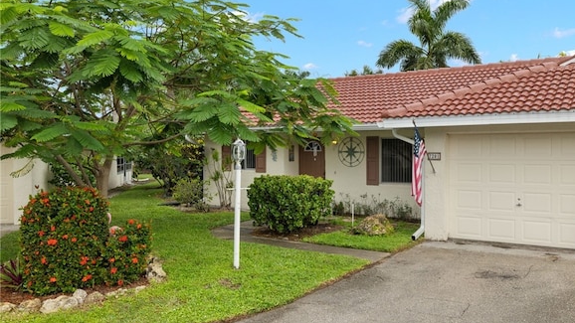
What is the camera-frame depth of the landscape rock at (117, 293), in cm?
585.2
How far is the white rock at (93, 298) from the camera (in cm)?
564.1
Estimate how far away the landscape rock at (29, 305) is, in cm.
539.1
